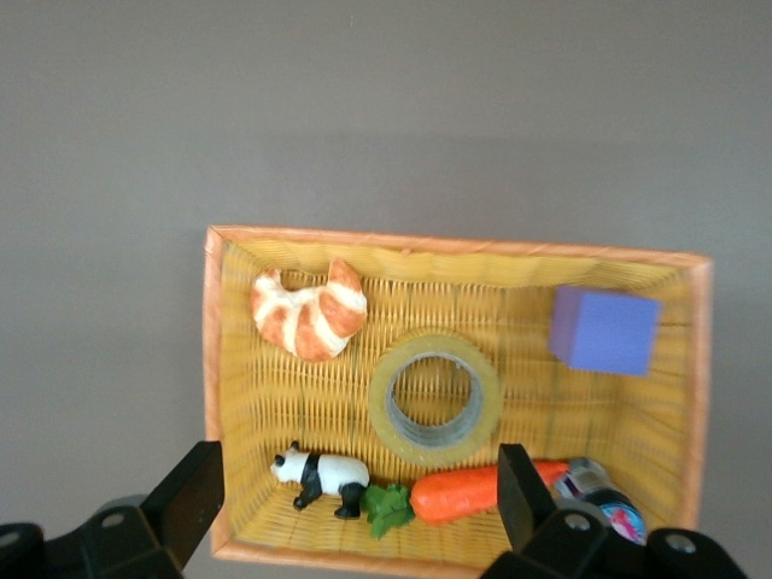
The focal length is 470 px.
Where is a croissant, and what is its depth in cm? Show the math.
Location: (311, 322)
Edge pixels: (256, 321), (365, 304)
Apparent size = √((365 − 256)² + (321 − 304)²) = 110 px
Real size ≈ 9.5 cm
Distance from the camera = focal length × real size ÷ apparent size = 470 × 9.5 ÷ 110 = 40.6 cm
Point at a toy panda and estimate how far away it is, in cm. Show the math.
Location: (333, 475)
Edge pixels: (270, 468), (360, 494)
Apparent size = √((360 − 270)² + (494 − 468)²) = 94 px
Real size ≈ 8.6 cm
Distance from the camera = focal length × real size ÷ apparent size = 470 × 8.6 ÷ 94 = 43.0 cm
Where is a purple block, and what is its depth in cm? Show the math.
Location: (604, 331)
Edge pixels: (596, 371), (609, 292)
Apparent size = √((609 − 596)² + (371 − 292)²) = 80 px
Real size ≈ 6.2 cm
Distance from the camera = focal length × real size ÷ apparent size = 470 × 6.2 ÷ 80 = 36.4 cm
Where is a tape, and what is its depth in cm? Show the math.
Location: (443, 445)
Edge pixels: (434, 331), (434, 466)
Apparent size = 466 − 331 = 135 px
Real size ≈ 11.5 cm
Distance from the camera = focal length × real size ÷ apparent size = 470 × 11.5 ÷ 135 = 40.0 cm
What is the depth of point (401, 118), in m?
0.418
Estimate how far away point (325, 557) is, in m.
0.394
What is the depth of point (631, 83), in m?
0.406
